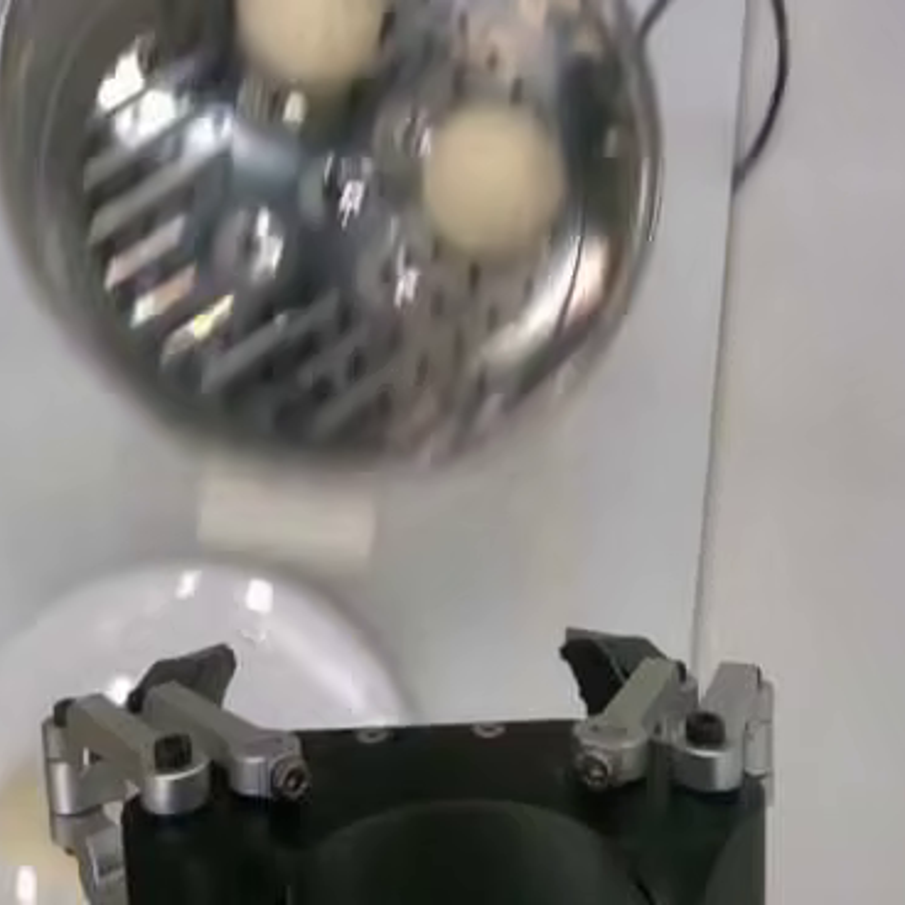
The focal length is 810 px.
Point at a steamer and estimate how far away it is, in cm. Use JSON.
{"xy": [303, 370], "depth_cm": 41.6}
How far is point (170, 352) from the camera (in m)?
0.40
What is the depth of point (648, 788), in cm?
14.8
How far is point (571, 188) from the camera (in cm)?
39.4
